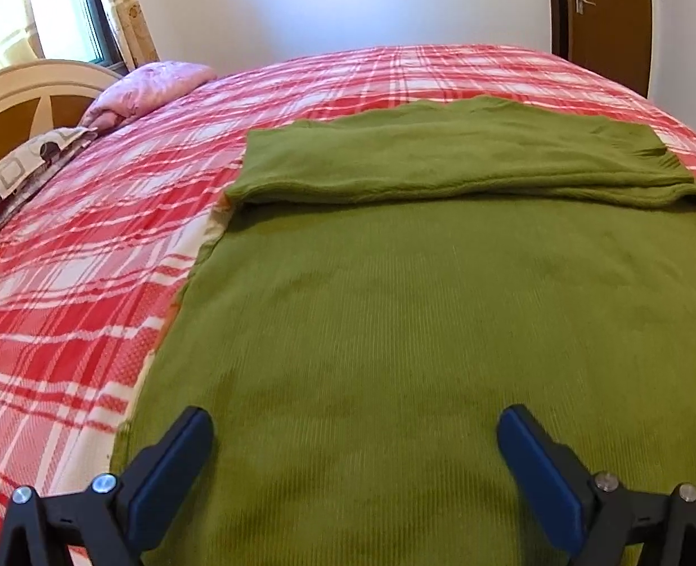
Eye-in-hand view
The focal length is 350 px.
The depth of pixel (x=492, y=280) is 145 mm.
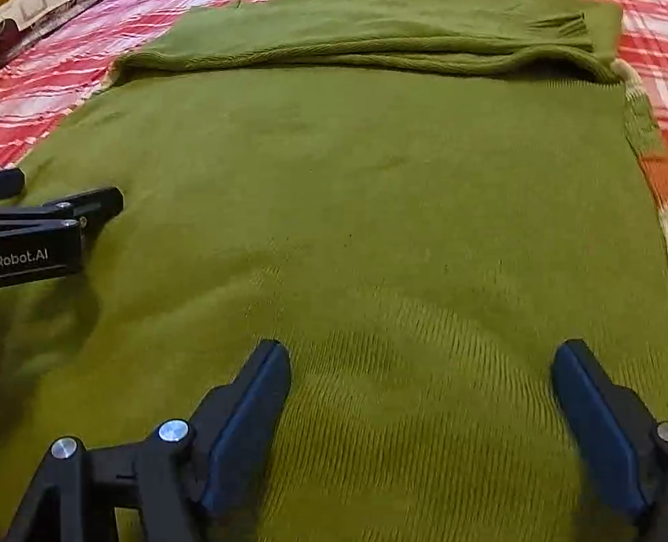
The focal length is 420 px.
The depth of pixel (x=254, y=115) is 220 mm.
